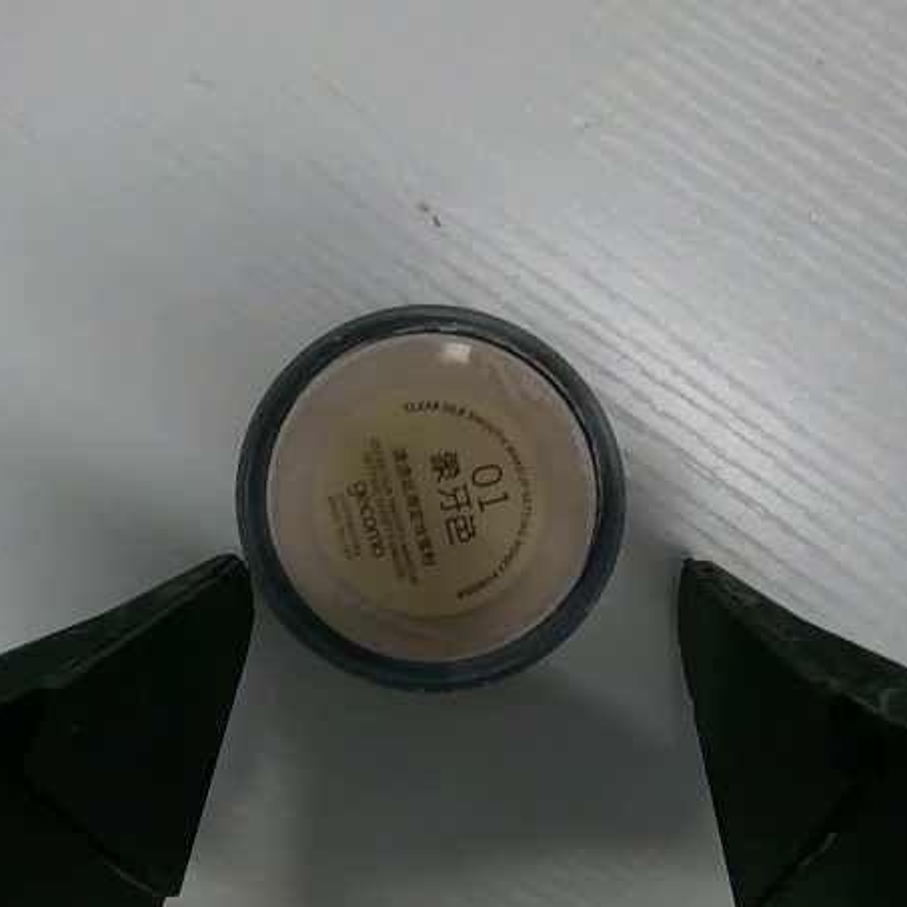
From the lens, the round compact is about 12 centimeters away.
